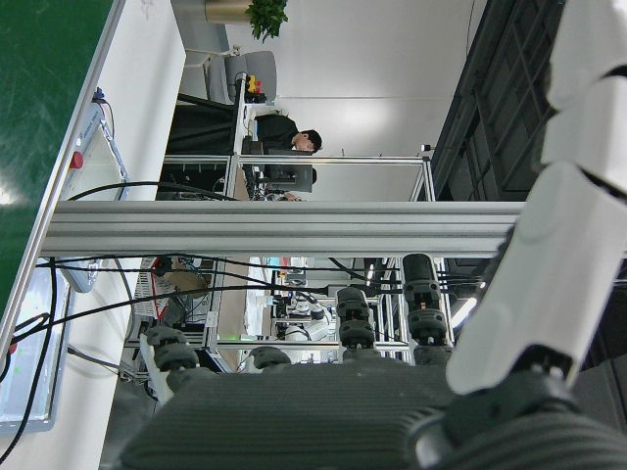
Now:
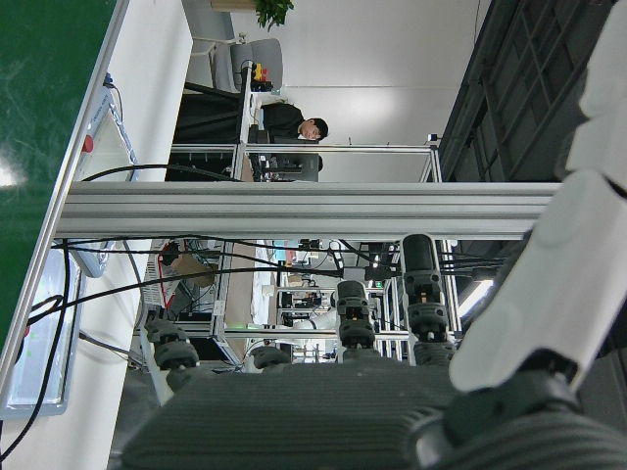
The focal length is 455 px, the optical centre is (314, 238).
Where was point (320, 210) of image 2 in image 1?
[306, 228]
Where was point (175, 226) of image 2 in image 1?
[162, 245]
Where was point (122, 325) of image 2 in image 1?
[113, 339]
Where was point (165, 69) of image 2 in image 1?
[157, 82]
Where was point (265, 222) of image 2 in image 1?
[250, 241]
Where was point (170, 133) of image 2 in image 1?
[163, 146]
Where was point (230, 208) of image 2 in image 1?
[216, 226]
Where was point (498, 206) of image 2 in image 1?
[480, 224]
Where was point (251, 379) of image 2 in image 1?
on the gripper
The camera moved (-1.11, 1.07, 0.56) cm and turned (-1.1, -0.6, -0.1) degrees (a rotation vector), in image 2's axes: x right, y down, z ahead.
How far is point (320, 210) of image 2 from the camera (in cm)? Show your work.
Match in image 1: (306, 228)
Lens distortion: small
With the camera's turn undone = (306, 228) rotated by (1.1, 0.6, 0.1) degrees = (311, 219)
Parallax in x = 311 - 320 = -9 px, too small to triangulate
Depth ≈ 50.7 cm
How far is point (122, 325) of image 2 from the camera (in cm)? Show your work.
Match in image 1: (113, 339)
Lens distortion: small
With the camera's turn undone = (113, 339) rotated by (1.1, 0.6, 0.1) degrees = (119, 329)
Parallax in y = 329 - 325 = 4 px, too small to triangulate
Depth ≈ 110.7 cm
